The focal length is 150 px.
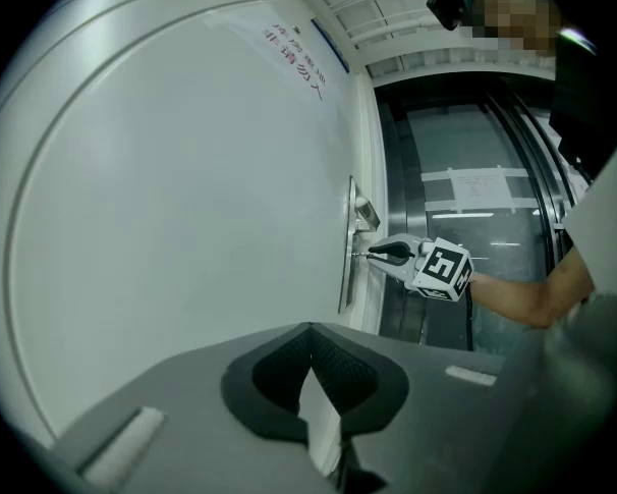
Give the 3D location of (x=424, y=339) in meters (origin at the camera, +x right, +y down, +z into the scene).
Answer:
(0.537, 0.431, 0.546)

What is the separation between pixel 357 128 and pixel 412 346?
0.605 metres

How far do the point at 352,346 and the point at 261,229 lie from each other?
0.137 meters

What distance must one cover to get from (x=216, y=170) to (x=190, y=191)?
0.102ft

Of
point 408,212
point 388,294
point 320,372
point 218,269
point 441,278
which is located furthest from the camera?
point 408,212

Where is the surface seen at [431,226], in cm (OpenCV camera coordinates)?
(60.5, -10.2, 63.6)

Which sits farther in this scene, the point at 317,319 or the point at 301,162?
the point at 317,319

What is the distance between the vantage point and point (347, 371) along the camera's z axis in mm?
66

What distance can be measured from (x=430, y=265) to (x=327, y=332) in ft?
0.725

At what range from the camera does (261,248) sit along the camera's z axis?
0.161 m

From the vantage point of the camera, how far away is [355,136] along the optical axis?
1.359ft

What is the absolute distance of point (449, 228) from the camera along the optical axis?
22.90 inches

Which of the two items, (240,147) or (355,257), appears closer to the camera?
(240,147)

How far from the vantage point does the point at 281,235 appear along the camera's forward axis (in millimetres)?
185

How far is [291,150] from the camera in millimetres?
194

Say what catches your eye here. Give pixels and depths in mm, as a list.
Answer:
- plate (350, 245): 341 mm

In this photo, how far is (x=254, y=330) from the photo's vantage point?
5.91 inches

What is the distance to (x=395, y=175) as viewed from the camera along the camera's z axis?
66.7cm
